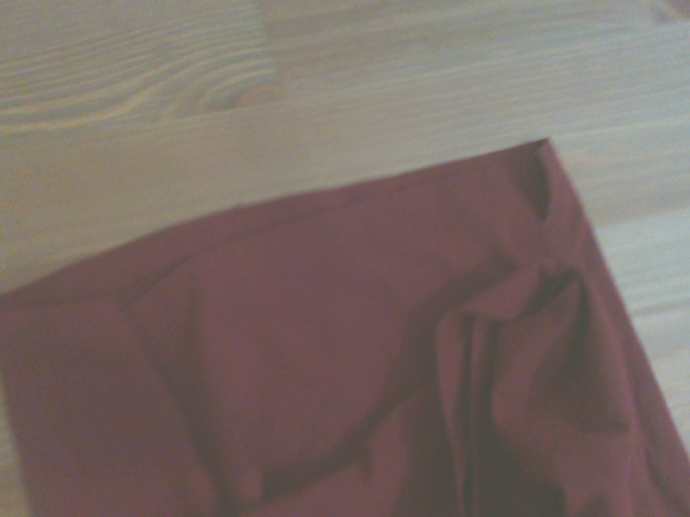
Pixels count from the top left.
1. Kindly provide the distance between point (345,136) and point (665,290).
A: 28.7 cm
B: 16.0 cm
B
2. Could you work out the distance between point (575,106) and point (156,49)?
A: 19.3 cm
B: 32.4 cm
A
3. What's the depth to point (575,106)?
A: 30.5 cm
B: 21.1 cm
A
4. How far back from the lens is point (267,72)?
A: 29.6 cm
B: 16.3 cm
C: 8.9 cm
A
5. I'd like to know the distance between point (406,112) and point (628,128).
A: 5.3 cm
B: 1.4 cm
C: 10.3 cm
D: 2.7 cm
C
